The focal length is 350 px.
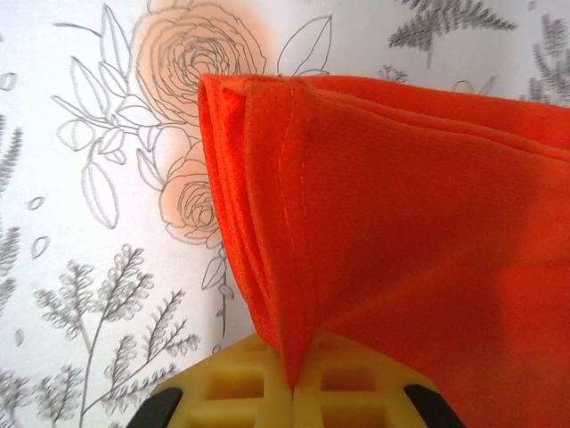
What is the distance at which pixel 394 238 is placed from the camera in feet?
0.34

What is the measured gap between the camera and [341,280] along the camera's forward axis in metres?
0.10

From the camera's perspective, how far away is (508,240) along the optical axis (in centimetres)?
11.9

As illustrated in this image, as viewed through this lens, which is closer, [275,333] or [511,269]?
[275,333]

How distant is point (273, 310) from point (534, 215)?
10.1cm

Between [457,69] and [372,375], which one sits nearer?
[372,375]

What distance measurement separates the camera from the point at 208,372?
0.226 ft

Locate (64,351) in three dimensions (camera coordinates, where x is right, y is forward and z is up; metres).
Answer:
(-0.071, 0.109, -0.044)

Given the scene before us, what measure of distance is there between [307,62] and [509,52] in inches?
3.00

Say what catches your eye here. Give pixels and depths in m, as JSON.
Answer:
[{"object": "layered orange hem", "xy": [294, 267], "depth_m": 0.072}]

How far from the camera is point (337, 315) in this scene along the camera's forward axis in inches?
4.12

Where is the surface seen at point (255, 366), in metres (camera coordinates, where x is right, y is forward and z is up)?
(-0.007, 0.071, -0.032)

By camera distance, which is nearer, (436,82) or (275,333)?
(275,333)

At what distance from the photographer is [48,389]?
0.359 feet

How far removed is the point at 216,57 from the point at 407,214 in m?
0.07

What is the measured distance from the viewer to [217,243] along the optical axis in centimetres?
11.4

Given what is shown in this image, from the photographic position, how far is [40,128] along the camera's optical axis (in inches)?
3.91

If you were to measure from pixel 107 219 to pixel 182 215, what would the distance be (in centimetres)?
2.2
